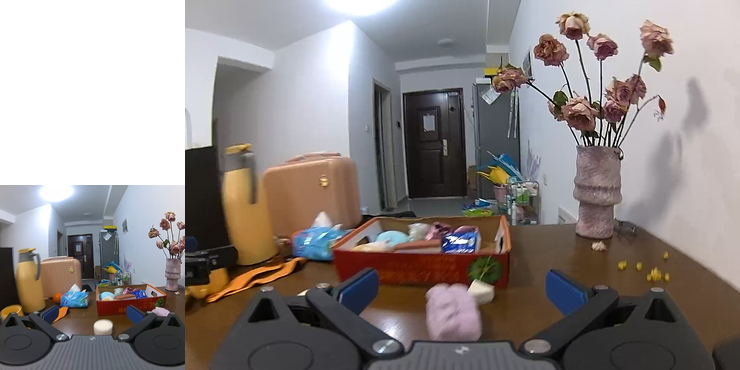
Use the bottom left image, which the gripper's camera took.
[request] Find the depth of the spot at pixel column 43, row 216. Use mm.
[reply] ~2470 millimetres
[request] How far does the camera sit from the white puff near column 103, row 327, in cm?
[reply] ~30.3 centimetres
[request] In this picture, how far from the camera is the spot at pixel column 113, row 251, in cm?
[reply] ~312.7 centimetres
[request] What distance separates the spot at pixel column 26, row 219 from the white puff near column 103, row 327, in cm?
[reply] ~356.9 centimetres
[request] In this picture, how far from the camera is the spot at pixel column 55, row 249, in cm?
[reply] ~321.0 centimetres
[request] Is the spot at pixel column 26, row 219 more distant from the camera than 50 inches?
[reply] Yes
